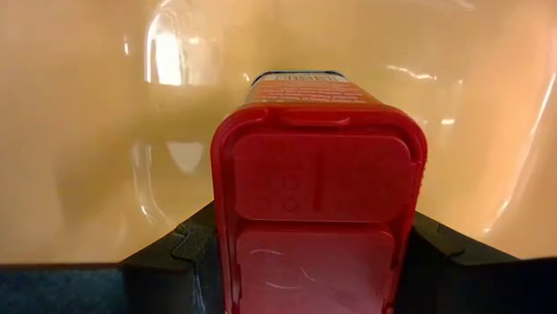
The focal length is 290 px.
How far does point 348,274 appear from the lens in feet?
0.237

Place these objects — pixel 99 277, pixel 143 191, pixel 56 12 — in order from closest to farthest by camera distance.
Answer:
1. pixel 99 277
2. pixel 56 12
3. pixel 143 191

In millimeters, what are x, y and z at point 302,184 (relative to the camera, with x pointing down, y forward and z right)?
(6, 63, 5)

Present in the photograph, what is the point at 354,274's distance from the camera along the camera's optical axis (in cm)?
7.2

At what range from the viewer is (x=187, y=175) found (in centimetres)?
15.5

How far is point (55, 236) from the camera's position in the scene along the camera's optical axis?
155 millimetres

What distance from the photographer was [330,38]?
14.7 cm

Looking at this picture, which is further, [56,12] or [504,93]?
[504,93]

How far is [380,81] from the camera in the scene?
0.158m

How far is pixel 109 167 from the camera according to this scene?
0.148 metres

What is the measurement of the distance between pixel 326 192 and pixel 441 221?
167 mm

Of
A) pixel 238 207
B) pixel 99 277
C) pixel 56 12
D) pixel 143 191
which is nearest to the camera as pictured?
pixel 99 277

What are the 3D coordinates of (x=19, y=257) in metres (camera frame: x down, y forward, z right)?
(0.054, 0.156, -0.140)

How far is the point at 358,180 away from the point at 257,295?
3.9 centimetres

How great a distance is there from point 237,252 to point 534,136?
0.641 feet

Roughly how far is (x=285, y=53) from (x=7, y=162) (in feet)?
0.479

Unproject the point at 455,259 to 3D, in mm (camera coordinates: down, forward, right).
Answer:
(21, 58, 36)

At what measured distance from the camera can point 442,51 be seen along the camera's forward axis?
0.158m

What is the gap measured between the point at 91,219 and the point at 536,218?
0.836 feet

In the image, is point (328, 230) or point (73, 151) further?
point (73, 151)

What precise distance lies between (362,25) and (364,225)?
118mm

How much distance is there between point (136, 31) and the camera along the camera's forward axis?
0.130 m

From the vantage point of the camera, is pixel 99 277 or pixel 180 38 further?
pixel 180 38
